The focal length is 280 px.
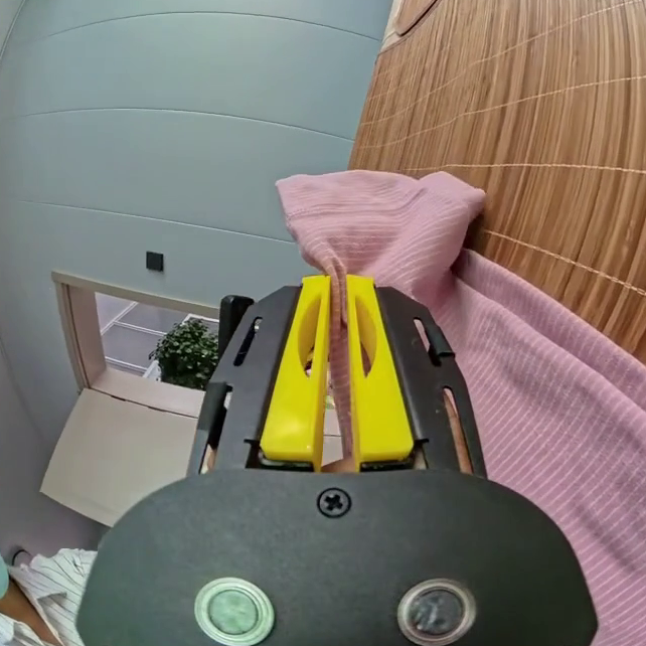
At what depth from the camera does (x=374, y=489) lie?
5.1 centimetres

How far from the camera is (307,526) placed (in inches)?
1.82

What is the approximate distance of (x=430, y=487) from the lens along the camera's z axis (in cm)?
5.0

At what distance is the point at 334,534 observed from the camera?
45 millimetres
